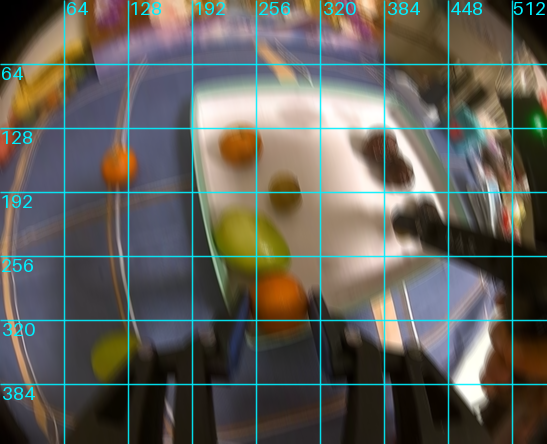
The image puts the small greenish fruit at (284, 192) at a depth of 0.149 m.
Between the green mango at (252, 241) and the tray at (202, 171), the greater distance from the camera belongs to the tray.
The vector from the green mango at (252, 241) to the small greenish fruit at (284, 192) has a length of 0.049 m.
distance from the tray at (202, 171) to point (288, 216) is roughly 0.076 m
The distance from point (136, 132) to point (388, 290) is 0.282 m.
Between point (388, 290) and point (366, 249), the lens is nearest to point (388, 290).
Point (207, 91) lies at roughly 0.163 m from the camera.
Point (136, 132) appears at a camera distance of 0.163 m.
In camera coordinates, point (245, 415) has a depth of 0.118 m.
